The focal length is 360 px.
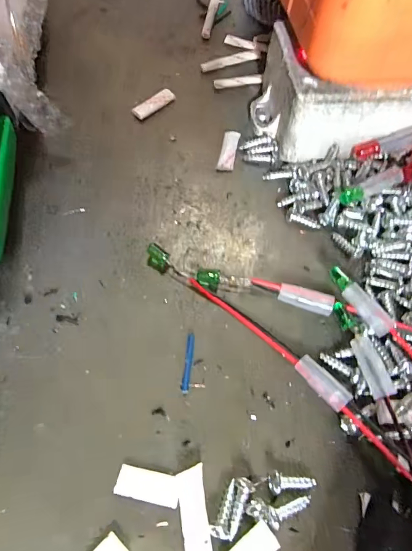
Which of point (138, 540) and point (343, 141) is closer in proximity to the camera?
point (138, 540)

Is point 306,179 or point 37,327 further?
point 306,179

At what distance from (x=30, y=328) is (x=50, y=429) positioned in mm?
34

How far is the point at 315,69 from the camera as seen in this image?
0.125 meters

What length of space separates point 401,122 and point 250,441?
129 millimetres

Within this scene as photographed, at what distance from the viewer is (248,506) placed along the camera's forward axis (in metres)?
0.101

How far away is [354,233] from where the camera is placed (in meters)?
0.140

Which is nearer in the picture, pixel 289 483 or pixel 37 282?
pixel 289 483

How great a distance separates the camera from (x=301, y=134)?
142 millimetres

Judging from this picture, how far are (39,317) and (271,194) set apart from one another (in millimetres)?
101

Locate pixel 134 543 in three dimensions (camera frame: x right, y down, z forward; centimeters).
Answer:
(-1.9, 7.3, 9.9)

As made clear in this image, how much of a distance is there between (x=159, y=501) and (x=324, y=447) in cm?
5.2

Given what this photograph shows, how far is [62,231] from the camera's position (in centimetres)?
14.0

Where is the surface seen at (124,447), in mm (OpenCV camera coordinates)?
(-24, 51, 108)

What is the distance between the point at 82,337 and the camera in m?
0.122

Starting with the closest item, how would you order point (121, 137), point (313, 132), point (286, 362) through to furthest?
point (286, 362) → point (313, 132) → point (121, 137)

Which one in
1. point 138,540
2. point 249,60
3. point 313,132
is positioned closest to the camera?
point 138,540

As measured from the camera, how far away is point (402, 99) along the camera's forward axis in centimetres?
13.3

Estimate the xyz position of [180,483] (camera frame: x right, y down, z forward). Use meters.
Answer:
(-0.007, 0.059, 0.104)

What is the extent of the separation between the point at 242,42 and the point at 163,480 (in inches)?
7.91

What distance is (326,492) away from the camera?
0.107m

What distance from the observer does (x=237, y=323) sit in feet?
0.415

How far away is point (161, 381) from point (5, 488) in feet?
0.168
